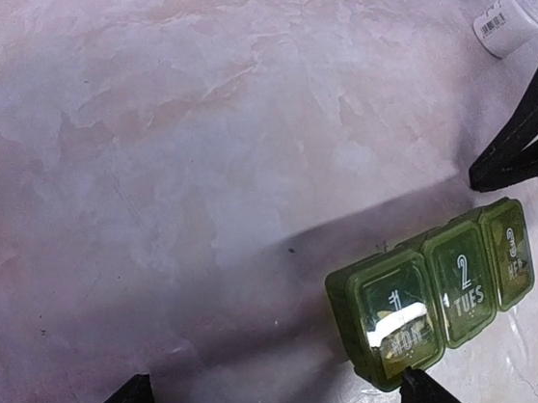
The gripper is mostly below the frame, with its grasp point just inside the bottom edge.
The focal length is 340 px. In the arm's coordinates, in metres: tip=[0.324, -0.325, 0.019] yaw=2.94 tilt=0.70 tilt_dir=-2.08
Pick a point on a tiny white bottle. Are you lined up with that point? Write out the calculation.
Tiny white bottle: at (518, 15)
Spot straight below the gripper: (268, 383)
Offset right in the picture ≈ 0.146 m
Offset up in the picture ≈ 0.176 m
Picture right, in the arm's axes = (cos(yaw), sin(yaw)) = (cos(2.94), sin(2.94)) = (-0.980, 0.200)
Picture up, in the arm's axes = (-sin(yaw), cos(yaw)) = (-0.200, -0.980)
Move = offset right × picture right + offset up × picture up = 0.146 × (-0.980, 0.200) + 0.176 × (-0.200, -0.980) = (-0.178, -0.143) m
New position = tip + move = (0.324, -0.325) + (-0.178, -0.143) = (0.146, -0.468) m
Length of the move = √((-0.178)² + (-0.143)²) = 0.228 m
Lined up (within 0.02 m)? 0.228 ≥ 0.02, so no
